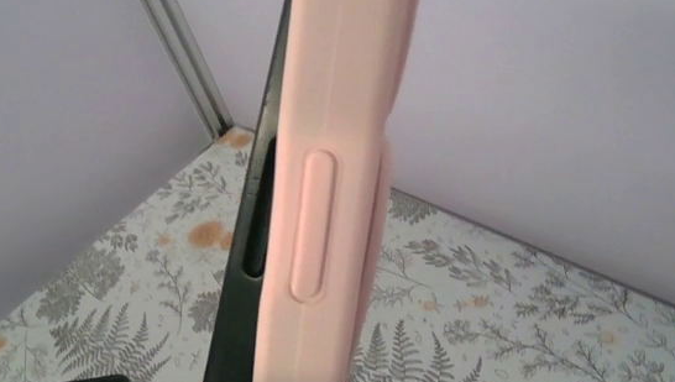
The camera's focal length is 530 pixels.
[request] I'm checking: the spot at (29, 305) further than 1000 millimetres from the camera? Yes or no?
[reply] no
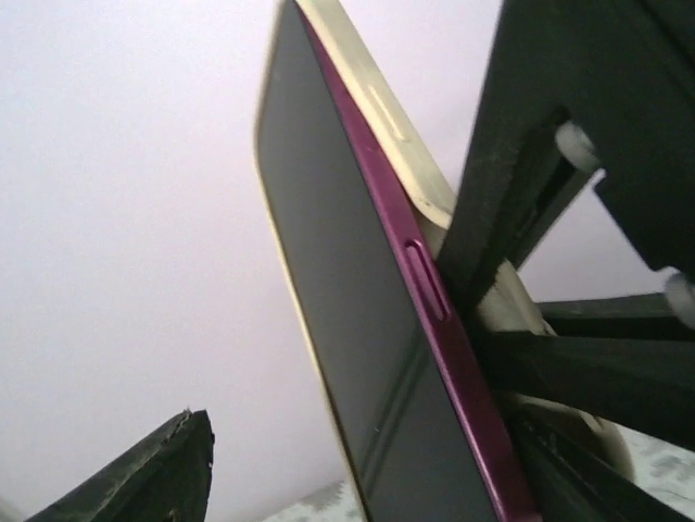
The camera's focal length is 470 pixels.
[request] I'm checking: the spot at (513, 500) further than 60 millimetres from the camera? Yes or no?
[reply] yes
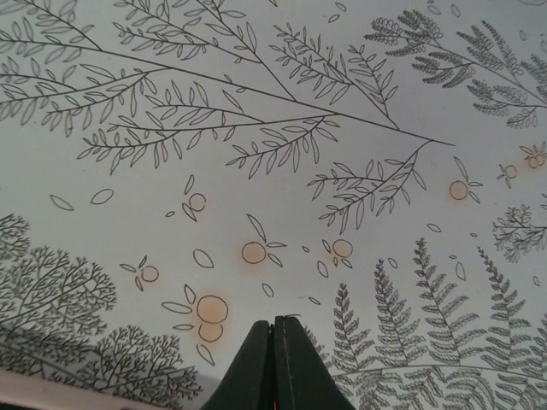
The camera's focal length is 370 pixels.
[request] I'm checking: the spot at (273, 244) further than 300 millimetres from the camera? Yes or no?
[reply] no
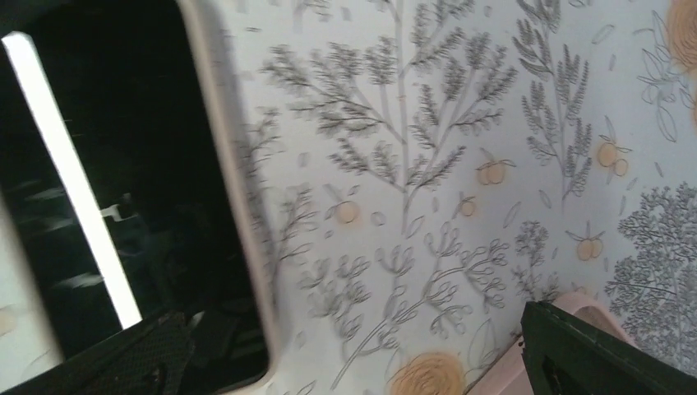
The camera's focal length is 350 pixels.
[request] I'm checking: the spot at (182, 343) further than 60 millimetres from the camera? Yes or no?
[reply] yes
